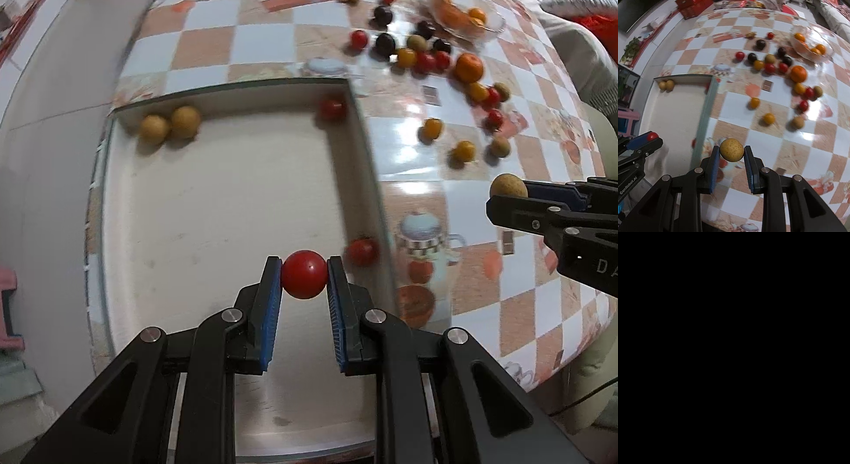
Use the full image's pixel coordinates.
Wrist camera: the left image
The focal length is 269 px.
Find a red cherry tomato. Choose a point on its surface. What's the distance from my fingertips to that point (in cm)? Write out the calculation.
Where the fingertips would meet: pixel (304, 265), depth ≈ 13.1 cm
Red cherry tomato: pixel (305, 273), depth ≈ 10.8 cm
Forward = object depth − fingertip depth = 10.8 − 13.1 = -2.3 cm
Right of the fingertips ≈ 0.0 cm
Down from the fingertips ≈ -0.2 cm
Distance = √(forward² + right² + down²) = √((-2.3)² + 0.0² + (-0.2)²) = 2.3 cm
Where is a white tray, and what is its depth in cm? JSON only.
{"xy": [215, 202], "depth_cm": 20.4}
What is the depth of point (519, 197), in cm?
11.6
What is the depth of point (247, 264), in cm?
19.2
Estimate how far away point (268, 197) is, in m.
0.208
